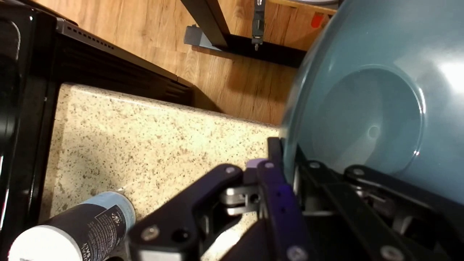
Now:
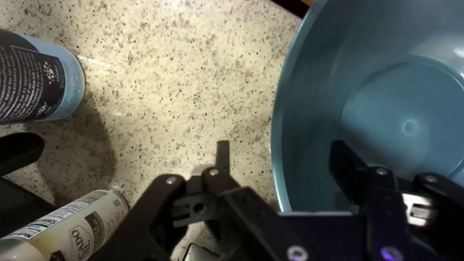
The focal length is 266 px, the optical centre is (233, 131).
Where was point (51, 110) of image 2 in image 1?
[122, 238]
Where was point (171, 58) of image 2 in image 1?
[183, 176]
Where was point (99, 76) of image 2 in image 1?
[142, 202]
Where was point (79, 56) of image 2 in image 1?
[125, 193]
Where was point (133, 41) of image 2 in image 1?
[156, 173]
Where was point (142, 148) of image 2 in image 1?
hidden
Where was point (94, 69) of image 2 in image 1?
[137, 198]
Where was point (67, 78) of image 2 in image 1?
[125, 214]
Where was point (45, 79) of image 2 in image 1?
[116, 224]
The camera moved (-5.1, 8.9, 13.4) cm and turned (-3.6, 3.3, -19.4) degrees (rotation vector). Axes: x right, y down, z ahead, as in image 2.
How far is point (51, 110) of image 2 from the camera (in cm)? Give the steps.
Same point in image 1: (122, 238)
Lens distortion: small
Corrected for the turn = (122, 238) rotated by (3.6, -3.3, 19.4) degrees = (79, 177)
Disparity in y = 177 - 110 = 67 px
Pixels from centre = 177 - 131 = 46 px
Depth = (focal length * move down - pixels from centre * move ahead) / disparity = (266 * 8.9 - 46 * 13.4) / 67 = (2367.4 - 616.4) / 67 = 1751 / 67 = 26.1 cm
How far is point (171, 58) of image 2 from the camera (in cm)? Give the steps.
Same point in image 1: (183, 176)
Lens distortion: small
Corrected for the turn = (183, 176) rotated by (3.6, -3.3, 19.4) degrees = (158, 138)
Disparity in y = 138 - 58 = 80 px
Pixels from centre = 138 - 131 = 7 px
Depth = (focal length * move down - pixels from centre * move ahead) / disparity = (266 * 8.9 - 7 * 13.4) / 80 = (2367.4 - 93.8) / 80 = 2273.6 / 80 = 28.4 cm
